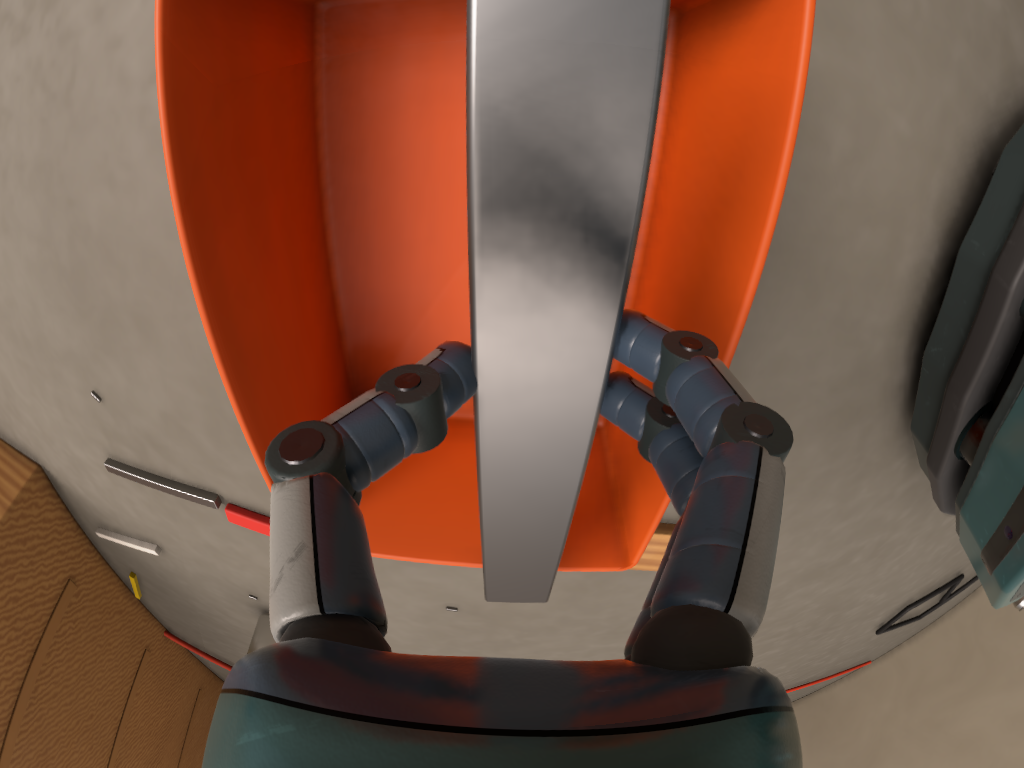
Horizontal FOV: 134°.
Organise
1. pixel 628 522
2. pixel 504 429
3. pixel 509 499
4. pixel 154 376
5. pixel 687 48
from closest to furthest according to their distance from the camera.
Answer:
1. pixel 504 429
2. pixel 509 499
3. pixel 687 48
4. pixel 628 522
5. pixel 154 376

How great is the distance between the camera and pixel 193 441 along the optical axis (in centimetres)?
40.4

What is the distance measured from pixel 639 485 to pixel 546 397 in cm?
16.5

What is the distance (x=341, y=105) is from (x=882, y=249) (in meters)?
0.405

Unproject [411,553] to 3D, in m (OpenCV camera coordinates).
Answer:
(-0.062, 0.105, 0.254)

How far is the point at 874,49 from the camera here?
0.532ft

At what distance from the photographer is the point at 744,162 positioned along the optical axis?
5.29 inches

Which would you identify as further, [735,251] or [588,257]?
[735,251]

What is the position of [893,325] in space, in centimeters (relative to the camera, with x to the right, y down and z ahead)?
(34.7, -5.3, 29.2)

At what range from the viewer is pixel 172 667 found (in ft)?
3.372

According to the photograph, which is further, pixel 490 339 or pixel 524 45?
pixel 490 339

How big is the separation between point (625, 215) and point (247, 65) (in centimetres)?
18.8

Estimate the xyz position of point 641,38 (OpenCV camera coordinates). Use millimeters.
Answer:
(22, -59, 56)

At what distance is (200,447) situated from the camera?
0.409 m

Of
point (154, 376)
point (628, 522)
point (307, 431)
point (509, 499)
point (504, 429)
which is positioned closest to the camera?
point (307, 431)

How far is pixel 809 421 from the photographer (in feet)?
1.185

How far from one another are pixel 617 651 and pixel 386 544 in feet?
2.274

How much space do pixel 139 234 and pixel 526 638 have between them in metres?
0.781

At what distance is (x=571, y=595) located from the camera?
0.565 meters

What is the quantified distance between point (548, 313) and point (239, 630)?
3.907ft

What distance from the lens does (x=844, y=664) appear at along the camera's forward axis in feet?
3.810

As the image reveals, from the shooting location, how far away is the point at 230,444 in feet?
1.318

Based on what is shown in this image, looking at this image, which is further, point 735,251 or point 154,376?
point 154,376
